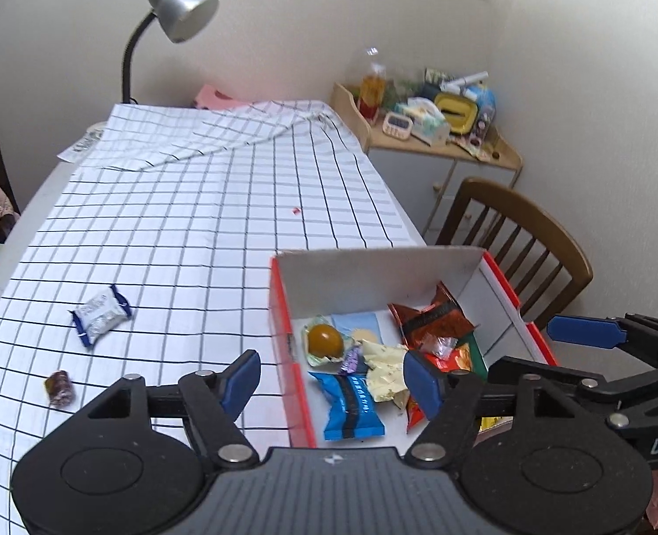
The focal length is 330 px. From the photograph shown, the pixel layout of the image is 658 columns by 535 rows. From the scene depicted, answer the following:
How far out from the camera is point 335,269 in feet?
1.190

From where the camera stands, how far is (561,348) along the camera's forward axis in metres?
0.845

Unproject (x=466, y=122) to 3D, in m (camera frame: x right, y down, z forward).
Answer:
(0.470, -0.500, 0.982)

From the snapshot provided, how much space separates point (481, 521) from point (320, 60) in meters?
1.114

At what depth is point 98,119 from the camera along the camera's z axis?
803 mm

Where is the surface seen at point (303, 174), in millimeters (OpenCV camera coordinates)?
(-52, -194, 667)

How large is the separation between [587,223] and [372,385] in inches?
34.56

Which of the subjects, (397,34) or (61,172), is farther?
(397,34)

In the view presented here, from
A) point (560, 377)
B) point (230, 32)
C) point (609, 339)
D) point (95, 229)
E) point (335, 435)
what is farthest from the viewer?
point (230, 32)

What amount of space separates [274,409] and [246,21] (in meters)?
0.999

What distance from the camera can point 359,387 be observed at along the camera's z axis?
31.6 cm

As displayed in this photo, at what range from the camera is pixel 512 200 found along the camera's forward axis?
0.775m

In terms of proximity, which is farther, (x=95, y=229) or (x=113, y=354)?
(x=95, y=229)

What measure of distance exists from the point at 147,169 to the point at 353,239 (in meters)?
0.453

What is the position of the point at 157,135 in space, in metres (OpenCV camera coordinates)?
(-0.429, -0.334, 0.699)

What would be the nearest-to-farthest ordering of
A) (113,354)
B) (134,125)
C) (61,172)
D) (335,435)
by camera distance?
(335,435), (113,354), (61,172), (134,125)

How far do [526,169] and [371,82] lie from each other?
2.003 ft

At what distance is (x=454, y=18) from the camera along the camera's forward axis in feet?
2.777

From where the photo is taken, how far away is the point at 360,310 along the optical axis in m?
0.425

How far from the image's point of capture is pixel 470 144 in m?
0.970

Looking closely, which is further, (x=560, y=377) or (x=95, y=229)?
(x=95, y=229)

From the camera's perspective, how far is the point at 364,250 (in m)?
0.357

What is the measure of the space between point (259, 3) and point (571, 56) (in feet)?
3.199
